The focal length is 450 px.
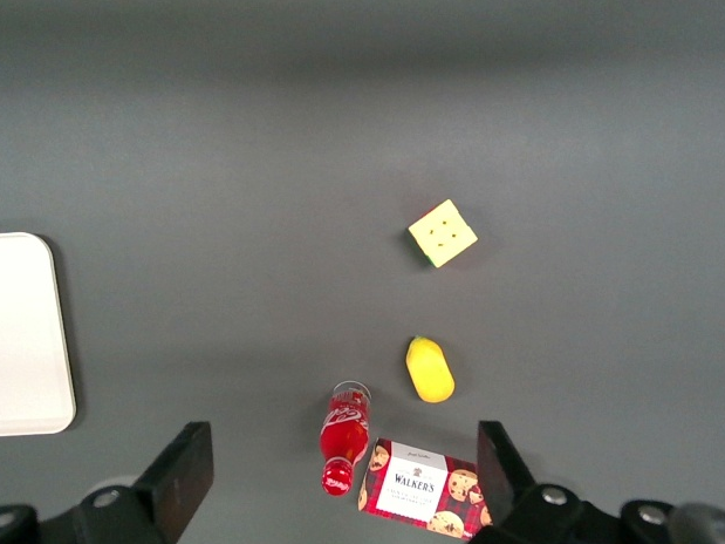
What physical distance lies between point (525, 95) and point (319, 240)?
0.31 m

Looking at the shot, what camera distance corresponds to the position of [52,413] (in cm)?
60.0

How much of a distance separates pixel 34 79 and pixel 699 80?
0.81 meters

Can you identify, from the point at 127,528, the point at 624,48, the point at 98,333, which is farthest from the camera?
the point at 98,333

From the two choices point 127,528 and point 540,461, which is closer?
point 127,528

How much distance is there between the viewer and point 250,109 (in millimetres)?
553

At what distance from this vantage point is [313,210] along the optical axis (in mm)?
565

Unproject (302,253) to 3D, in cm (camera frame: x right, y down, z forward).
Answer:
(-7.5, -2.3, 57.1)

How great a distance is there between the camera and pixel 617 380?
0.58 m

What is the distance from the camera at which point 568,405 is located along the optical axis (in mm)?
585

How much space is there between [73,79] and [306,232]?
1.118ft

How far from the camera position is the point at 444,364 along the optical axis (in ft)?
1.77

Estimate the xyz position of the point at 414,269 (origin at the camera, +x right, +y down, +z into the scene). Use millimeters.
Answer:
(65, -4, 569)

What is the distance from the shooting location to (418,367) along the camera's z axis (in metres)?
0.54

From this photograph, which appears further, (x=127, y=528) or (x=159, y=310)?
(x=159, y=310)

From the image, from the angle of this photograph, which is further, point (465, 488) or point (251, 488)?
point (251, 488)

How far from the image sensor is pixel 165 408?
59.9cm

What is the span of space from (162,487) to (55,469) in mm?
661

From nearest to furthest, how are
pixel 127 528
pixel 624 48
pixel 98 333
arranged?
pixel 127 528 < pixel 624 48 < pixel 98 333

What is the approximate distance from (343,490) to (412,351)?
188 mm

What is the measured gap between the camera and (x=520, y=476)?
0.10m

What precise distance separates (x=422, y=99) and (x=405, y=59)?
0.05 metres

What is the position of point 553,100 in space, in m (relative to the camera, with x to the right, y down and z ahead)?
(0.231, -0.208, 0.542)
